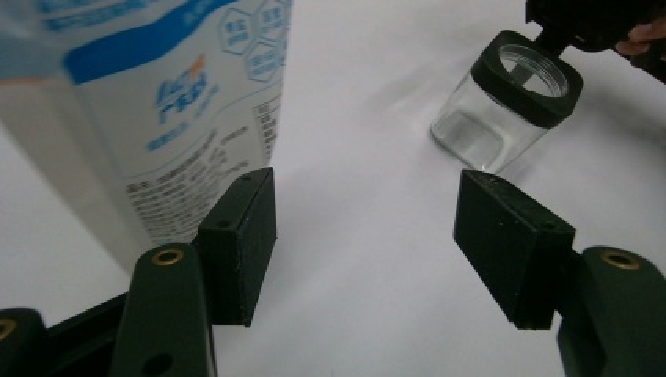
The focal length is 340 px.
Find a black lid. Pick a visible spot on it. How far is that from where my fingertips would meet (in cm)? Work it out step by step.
Where the fingertips would meet: pixel (363, 194), depth: about 11.2 cm
Black lid: pixel (542, 109), depth: about 22.4 cm
Ahead = object depth - fingertip depth = 22.4 - 11.2 = 11.2 cm
Right of the fingertips: about 12.9 cm
Down from the fingertips: about -5.5 cm
Total distance = sqrt(ahead^2 + right^2 + down^2) = sqrt(11.2^2 + 12.9^2 + (-5.5)^2) = 17.9 cm
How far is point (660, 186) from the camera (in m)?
0.350
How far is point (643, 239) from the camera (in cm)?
30.1
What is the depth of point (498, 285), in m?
0.085
